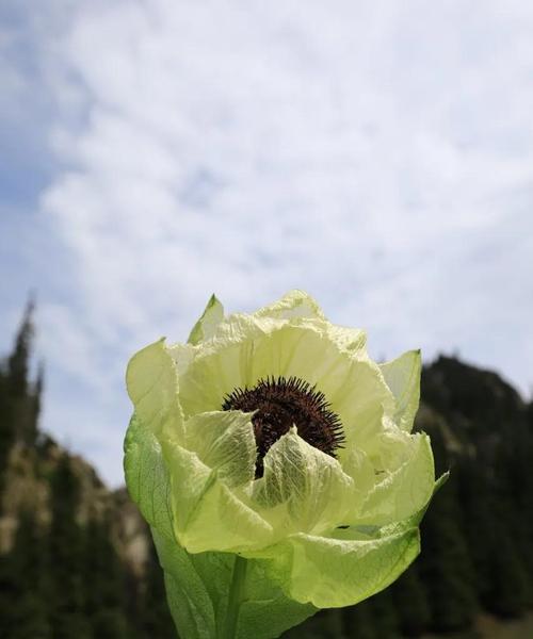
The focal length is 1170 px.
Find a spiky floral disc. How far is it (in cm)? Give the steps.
Pixel: (287, 414)
Edges: (226, 396), (341, 430)
Size in the image = sqrt((341 - 226)^2 + (430 - 396)^2) = 120 px
True size ≈ 5.8 cm
Distance from the camera = focal length * true size / size in the image = 1170 * 5.8 / 120 = 56.5 cm
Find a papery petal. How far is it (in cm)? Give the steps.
Pixel: (342, 566)
Edges: (273, 571), (418, 553)
Size in the image = sqrt((418 - 273)^2 + (571 - 553)^2) = 146 px
True size ≈ 6.1 cm
Distance from the camera = focal length * true size / size in the image = 1170 * 6.1 / 146 = 48.9 cm
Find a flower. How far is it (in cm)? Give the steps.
Pixel: (283, 448)
Edges: (138, 353), (419, 544)
Size in the image = sqrt((419 - 138)^2 + (544 - 353)^2) = 340 px
True size ≈ 15.1 cm
Distance from the camera = focal length * true size / size in the image = 1170 * 15.1 / 340 = 52.0 cm
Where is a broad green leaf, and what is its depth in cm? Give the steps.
Pixel: (147, 476)
Edges: (133, 415), (163, 534)
Size in the image = sqrt((163 - 133)^2 + (534 - 415)^2) = 123 px
True size ≈ 5.3 cm
Distance from the camera = focal length * true size / size in the image = 1170 * 5.3 / 123 = 50.4 cm
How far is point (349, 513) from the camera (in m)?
0.52
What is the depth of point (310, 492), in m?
0.51
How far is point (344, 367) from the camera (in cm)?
58.3
